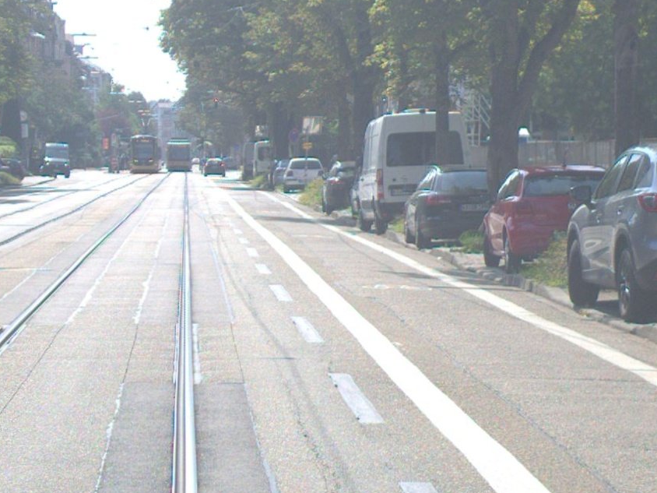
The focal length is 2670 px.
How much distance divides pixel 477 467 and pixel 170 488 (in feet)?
5.91

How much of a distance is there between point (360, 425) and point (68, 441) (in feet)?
5.71

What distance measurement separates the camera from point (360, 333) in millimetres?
21845

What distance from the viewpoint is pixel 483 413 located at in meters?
15.6

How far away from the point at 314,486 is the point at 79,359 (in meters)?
6.94

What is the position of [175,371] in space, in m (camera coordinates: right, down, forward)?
(-1.03, 0.84, 18.00)

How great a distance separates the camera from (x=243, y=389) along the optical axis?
656 inches

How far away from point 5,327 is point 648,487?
10.6 m

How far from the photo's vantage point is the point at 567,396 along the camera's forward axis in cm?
1696

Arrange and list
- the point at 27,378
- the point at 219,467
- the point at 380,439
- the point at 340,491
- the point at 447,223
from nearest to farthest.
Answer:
the point at 340,491, the point at 219,467, the point at 380,439, the point at 27,378, the point at 447,223

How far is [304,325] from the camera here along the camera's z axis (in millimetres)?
22734

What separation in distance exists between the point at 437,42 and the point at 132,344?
138ft

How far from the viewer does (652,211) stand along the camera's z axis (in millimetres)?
24765

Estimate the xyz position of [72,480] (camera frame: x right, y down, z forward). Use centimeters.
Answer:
(-117, 106, 1223)

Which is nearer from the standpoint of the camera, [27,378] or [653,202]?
[27,378]

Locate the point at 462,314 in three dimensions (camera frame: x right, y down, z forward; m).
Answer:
(1.25, 0.63, 24.99)

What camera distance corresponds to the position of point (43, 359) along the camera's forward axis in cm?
1879

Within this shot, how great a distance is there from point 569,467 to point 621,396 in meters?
4.08

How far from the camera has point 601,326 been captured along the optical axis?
24013mm

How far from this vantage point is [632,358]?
20.0 m

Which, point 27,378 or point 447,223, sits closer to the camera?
point 27,378

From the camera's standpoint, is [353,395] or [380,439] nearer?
[380,439]

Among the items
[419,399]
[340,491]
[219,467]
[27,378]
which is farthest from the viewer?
[27,378]
